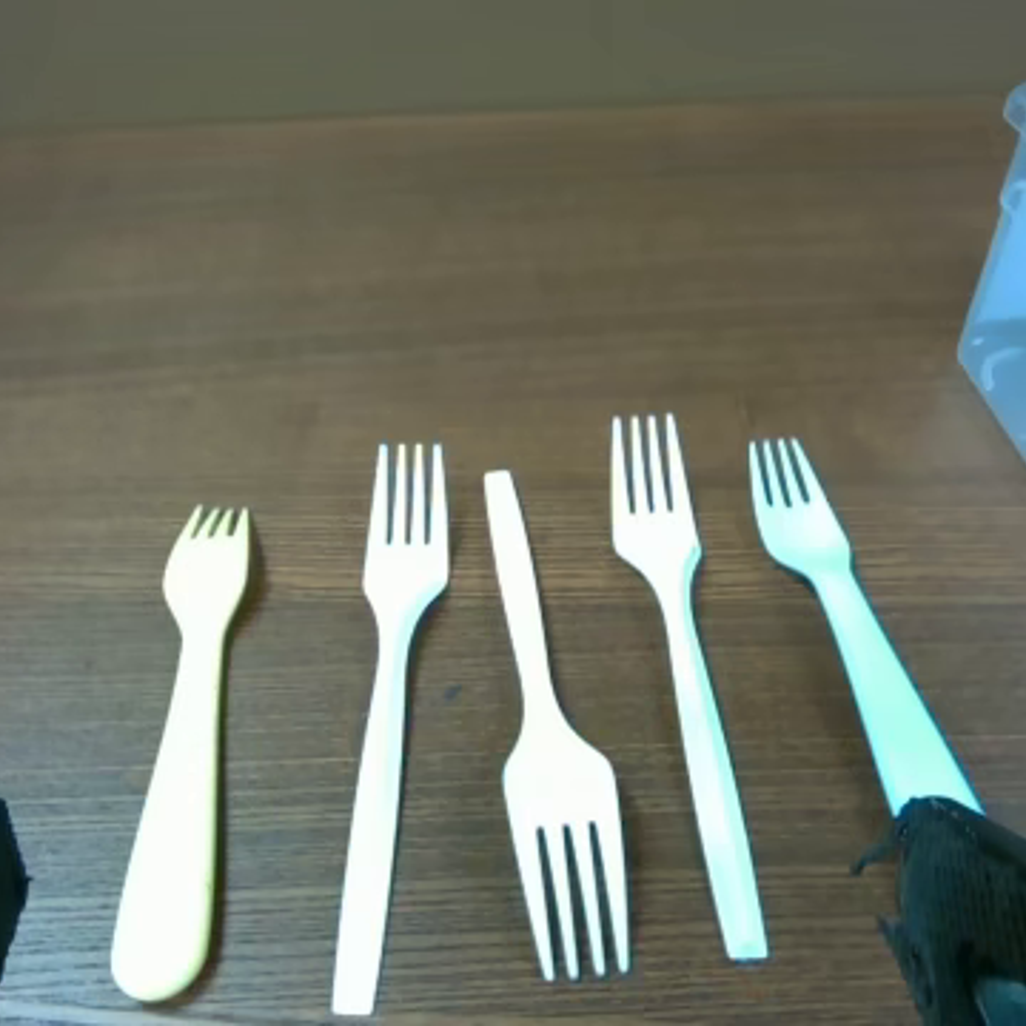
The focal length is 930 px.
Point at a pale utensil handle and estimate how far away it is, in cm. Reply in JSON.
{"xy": [699, 716], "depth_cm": 25.3}
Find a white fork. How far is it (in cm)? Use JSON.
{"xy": [654, 522], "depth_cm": 30.2}
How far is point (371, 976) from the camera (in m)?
0.211
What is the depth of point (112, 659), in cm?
27.9
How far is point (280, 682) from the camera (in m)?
0.270
